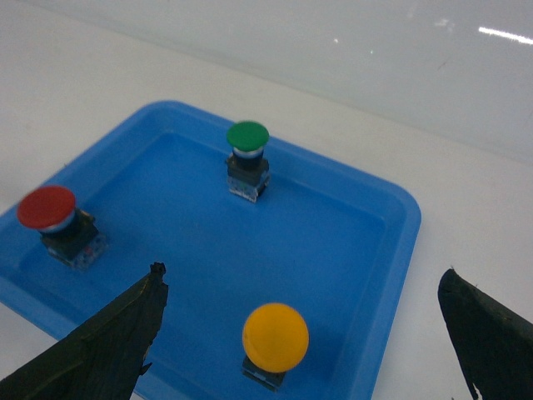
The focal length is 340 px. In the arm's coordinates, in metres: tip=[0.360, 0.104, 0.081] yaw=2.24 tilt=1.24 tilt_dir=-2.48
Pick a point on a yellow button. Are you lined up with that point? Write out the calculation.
Yellow button: at (275, 337)
Where the gripper would land if it went straight down: (281, 377)
Offset right in the image ≈ -0.003 m
Offset up in the image ≈ 0.020 m
Image right, in the arm's axes = (cos(yaw), sin(yaw)) = (cos(2.24), sin(2.24)) = (-0.620, 0.784)
Image up, in the arm's axes = (-sin(yaw), cos(yaw)) = (-0.784, -0.620)
Move = offset right × image right + offset up × image up = -0.003 × (-0.620, 0.784) + 0.020 × (-0.784, -0.620) = (-0.014, -0.015) m
New position = tip + move = (0.360, 0.104) + (-0.014, -0.015) = (0.346, 0.089) m
Distance to move = √((-0.014)² + (-0.015)²) = 0.021 m
Lined up (within 0.02 m)? 0.021 ≥ 0.02, so no
